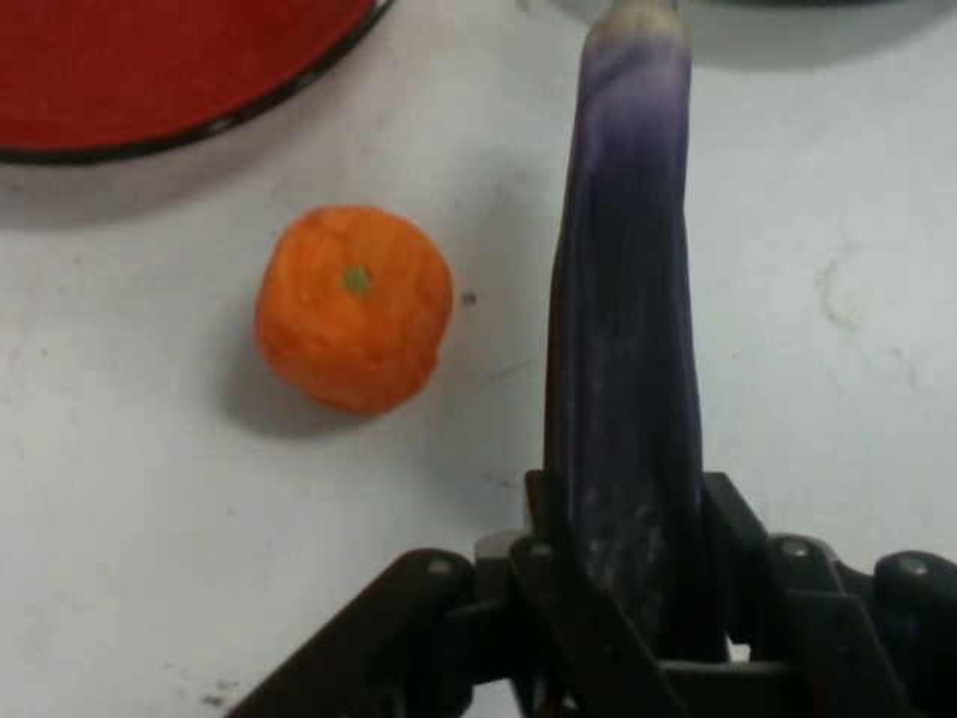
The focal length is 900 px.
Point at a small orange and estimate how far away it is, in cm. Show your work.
Position in the image: (355, 310)
Edges: (322, 402), (385, 212)
Span in pixels = sqrt((385 - 322)**2 + (402 - 212)**2) = 200 px
True span ~ 6.0 cm
Depth = focal length * true span / span in pixels = 900 * 6.0 / 200 = 27.0 cm
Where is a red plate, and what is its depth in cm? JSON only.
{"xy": [151, 68], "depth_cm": 31.5}
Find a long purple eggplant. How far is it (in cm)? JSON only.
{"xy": [628, 331], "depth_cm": 18.4}
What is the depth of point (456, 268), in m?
0.30
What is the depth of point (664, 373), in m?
0.18
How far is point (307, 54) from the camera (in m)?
0.29
